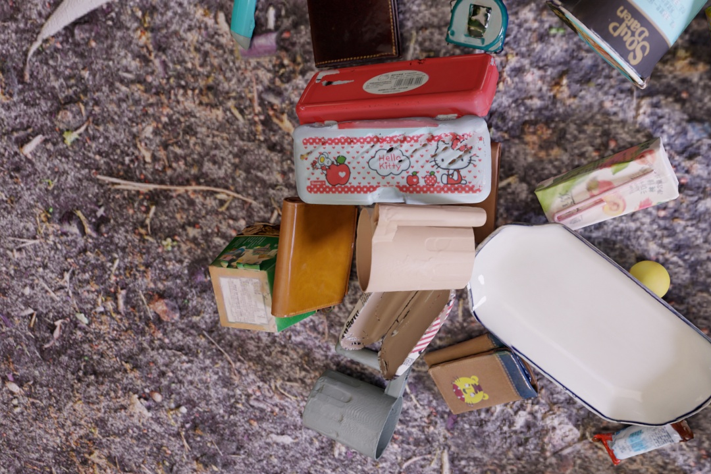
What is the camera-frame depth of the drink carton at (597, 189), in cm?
57.6
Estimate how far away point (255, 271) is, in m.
0.664
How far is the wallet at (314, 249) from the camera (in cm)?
67.3
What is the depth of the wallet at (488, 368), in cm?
70.9
